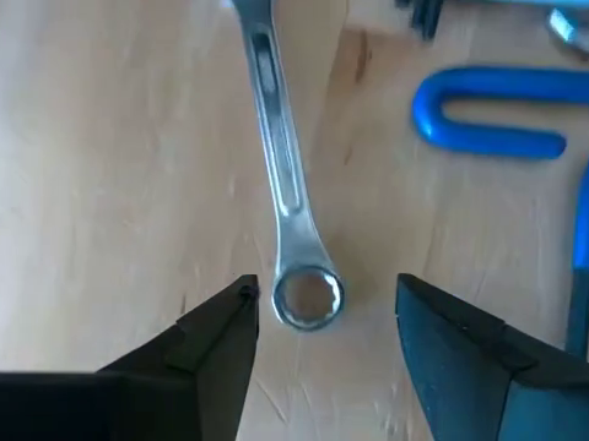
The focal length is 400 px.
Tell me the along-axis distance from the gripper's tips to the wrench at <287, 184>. about 3.0 cm
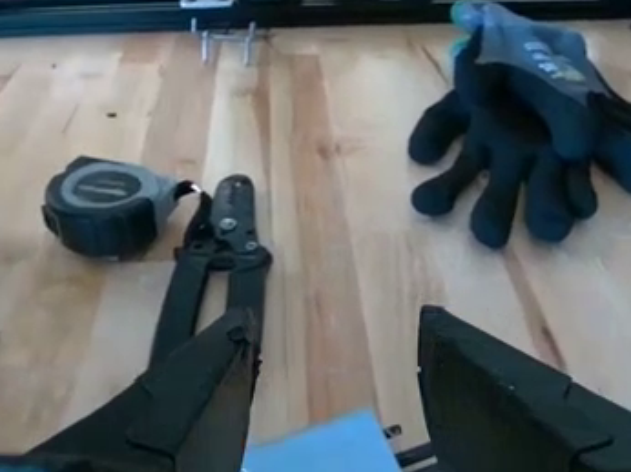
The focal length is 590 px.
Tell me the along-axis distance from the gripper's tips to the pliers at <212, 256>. about 19.0 cm
